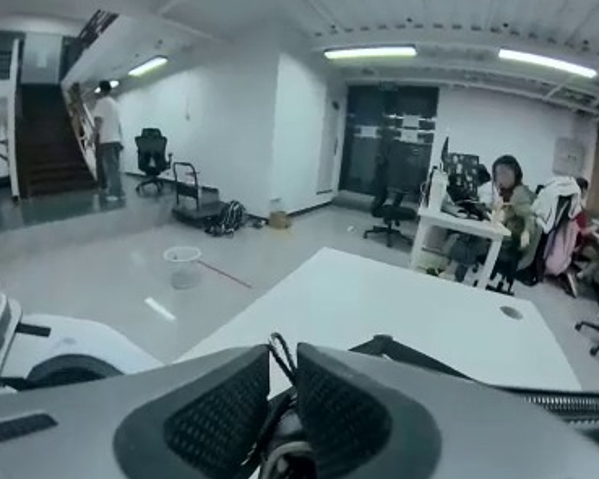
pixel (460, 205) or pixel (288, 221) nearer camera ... Pixel (460, 205).
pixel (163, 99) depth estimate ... 3.93 m.
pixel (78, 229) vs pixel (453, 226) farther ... Pixel (78, 229).
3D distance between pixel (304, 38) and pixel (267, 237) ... 3.00 m.
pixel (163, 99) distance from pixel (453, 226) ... 5.12 m.
